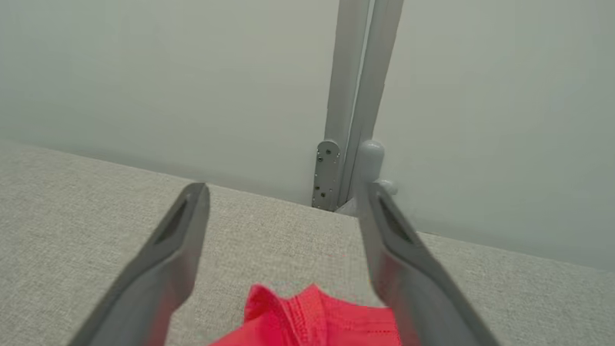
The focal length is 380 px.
the camera and the spot at <112, 313> more than 0.026 metres apart? Write 1 for yes and 0 for no.
1
How far away from the viewer does the spot at <539, 27> sit, in m? No need to be exact.
0.45 metres
how far between the spot at <539, 27> and the spot at <286, 117>
Use m. No need to be exact.
0.33 metres
Estimate how far the spot at <280, 37> lies from the spot at <338, 117> in the physical scene. Use m. No need to be exact.
0.14 metres
I'm trying to tell which is farther from the camera, the spot at <442, 294> or the spot at <609, 167>.
The spot at <609, 167>
